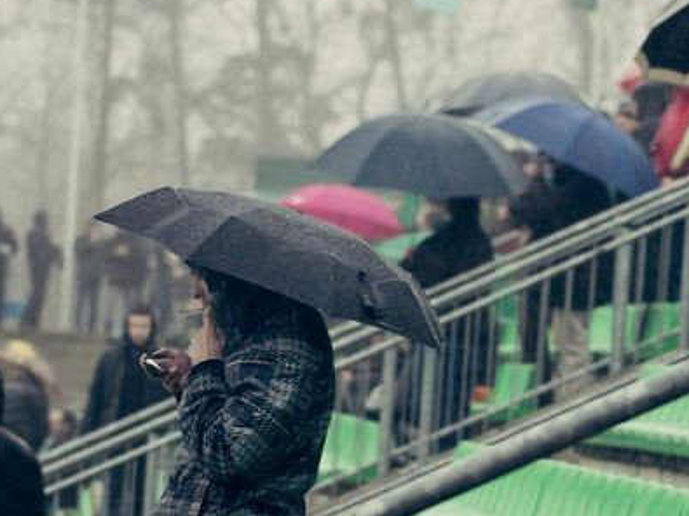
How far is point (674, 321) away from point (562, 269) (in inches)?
50.1

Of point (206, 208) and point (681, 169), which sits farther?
point (681, 169)

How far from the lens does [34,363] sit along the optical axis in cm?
2266

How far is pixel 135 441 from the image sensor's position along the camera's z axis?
862 inches

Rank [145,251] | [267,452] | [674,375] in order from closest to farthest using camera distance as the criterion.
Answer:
[674,375] < [267,452] < [145,251]

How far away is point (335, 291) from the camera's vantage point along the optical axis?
7917 millimetres

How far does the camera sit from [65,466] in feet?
61.1

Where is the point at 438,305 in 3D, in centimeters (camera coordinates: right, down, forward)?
(47, 24, 1790)

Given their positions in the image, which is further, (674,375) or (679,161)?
(679,161)

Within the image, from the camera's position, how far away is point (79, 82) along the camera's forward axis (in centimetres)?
6870

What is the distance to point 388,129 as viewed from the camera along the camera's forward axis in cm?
2073

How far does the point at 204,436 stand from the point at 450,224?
12291mm

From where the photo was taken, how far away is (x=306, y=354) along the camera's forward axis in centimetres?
791

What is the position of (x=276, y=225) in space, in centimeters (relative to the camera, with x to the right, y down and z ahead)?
(-16, -7, 827)

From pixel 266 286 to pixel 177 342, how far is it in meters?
34.7

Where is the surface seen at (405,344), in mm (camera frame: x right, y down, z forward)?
(314, 445, 18660)

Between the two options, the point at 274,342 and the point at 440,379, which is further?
the point at 440,379

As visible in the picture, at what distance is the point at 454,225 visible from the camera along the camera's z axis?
65.4 ft

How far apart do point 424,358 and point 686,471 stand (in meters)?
4.63

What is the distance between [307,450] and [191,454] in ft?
0.86

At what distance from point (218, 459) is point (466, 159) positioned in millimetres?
12587

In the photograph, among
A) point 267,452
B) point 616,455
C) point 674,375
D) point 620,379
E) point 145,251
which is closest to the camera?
point 674,375

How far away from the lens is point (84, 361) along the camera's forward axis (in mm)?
54573
